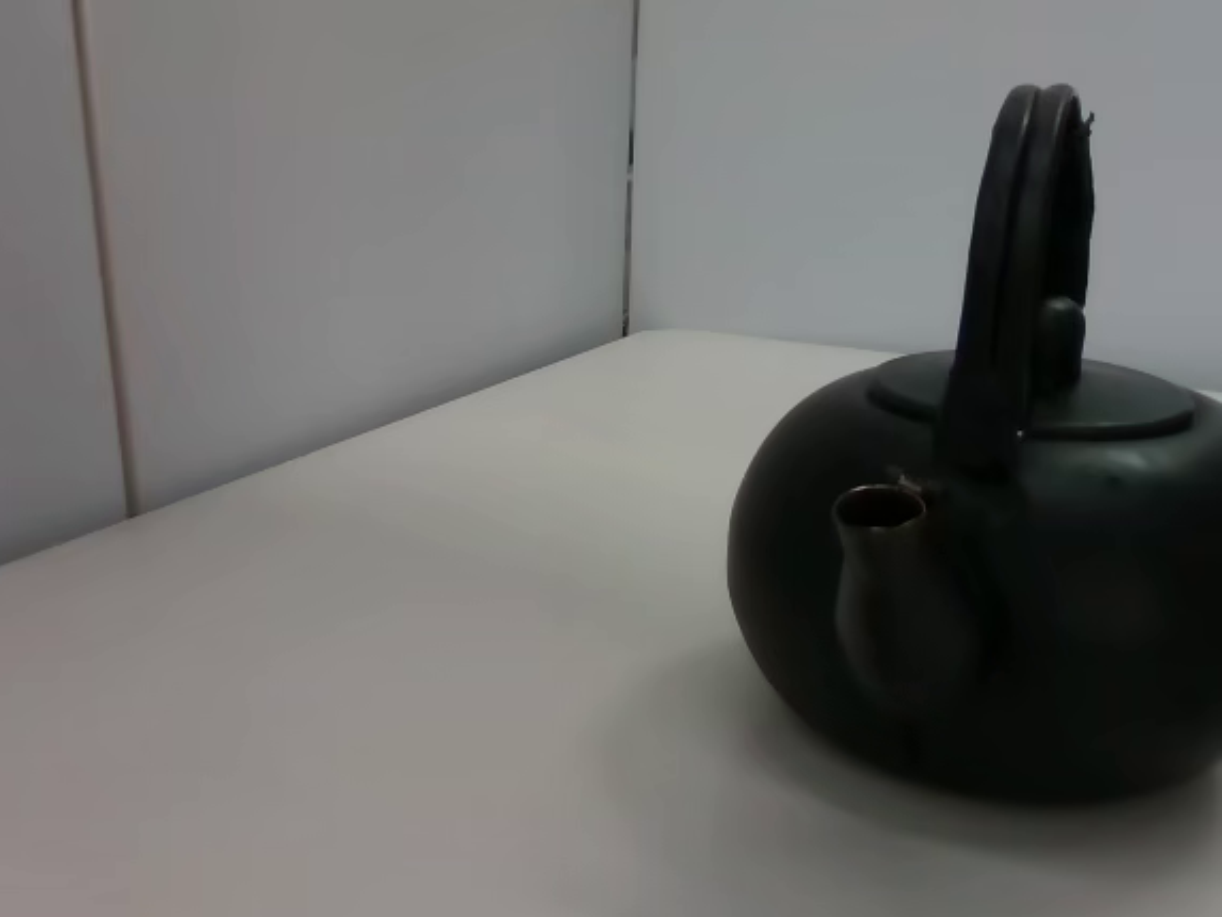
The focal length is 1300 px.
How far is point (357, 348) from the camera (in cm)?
59.8
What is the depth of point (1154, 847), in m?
0.284
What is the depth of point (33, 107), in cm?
42.7
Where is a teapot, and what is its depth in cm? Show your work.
Pixel: (977, 527)
Edge pixels: (975, 210), (975, 794)
Apparent size = 794 − 210 = 584 px
True size ≈ 12.6 cm
Distance from the camera = focal length × true size / apparent size = 1300 × 12.6 / 584 = 28.0 cm
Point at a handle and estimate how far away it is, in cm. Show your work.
Pixel: (1020, 340)
Edge pixels: (994, 474), (1064, 86)
Apparent size = √((1064 − 994)² + (474 − 86)²) = 394 px
True size ≈ 8.4 cm
Distance from the camera = focal length × true size / apparent size = 1300 × 8.4 / 394 = 27.7 cm
